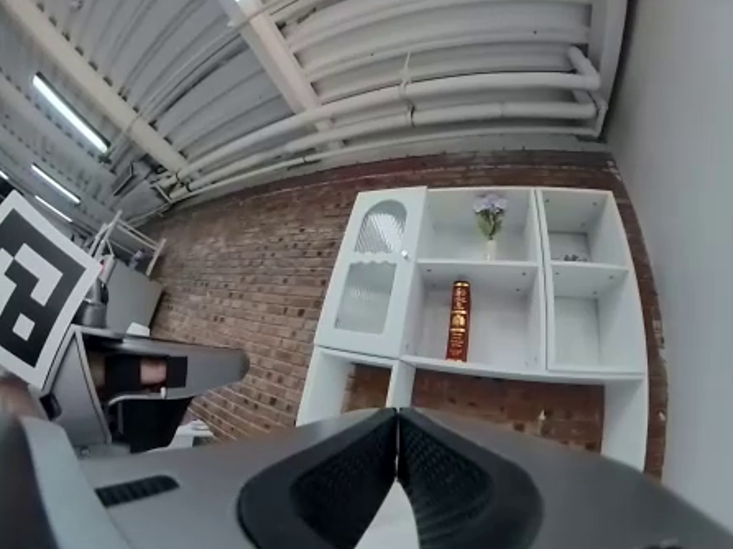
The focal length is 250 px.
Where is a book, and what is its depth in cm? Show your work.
Position in the image: (457, 318)
Edges: (456, 361), (462, 282)
Size in pixels = √((462 − 456)² + (361 − 282)²) = 79 px
Physical size ≈ 25.5 cm
Depth = focal length × physical size ÷ size in pixels = 250 × 25.5 ÷ 79 = 80.7 cm
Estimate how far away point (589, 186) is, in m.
1.04
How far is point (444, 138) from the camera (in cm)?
134.5
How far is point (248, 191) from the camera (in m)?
2.06
